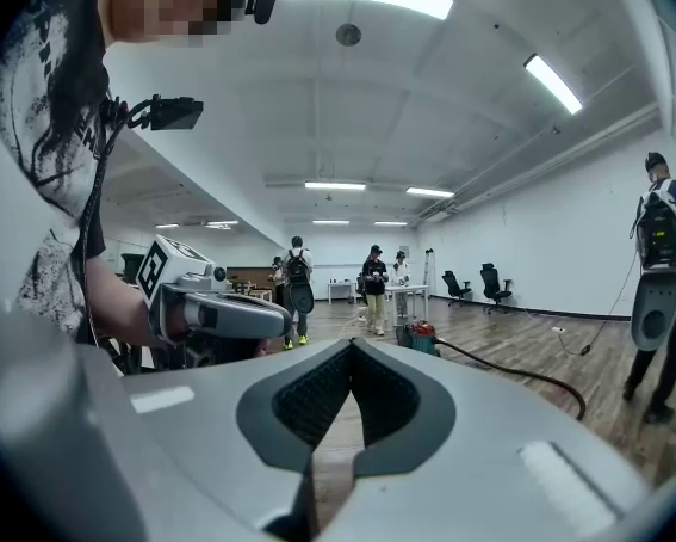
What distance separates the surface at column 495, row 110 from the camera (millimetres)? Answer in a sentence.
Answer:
Looking through the camera, the surface at column 495, row 110 is about 1743 millimetres away.
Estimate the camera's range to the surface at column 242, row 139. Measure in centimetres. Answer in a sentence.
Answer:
The z-distance from the camera to the surface at column 242, row 139 is 271.1 centimetres.
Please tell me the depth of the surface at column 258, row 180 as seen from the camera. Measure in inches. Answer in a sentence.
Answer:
In this image, the depth of the surface at column 258, row 180 is roughly 146.8 inches.
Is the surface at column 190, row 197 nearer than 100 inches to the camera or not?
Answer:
No.
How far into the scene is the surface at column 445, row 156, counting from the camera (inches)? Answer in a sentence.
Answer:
Along the camera's viewing axis, the surface at column 445, row 156 is 127.0 inches out.
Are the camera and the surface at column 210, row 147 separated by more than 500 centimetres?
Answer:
No.
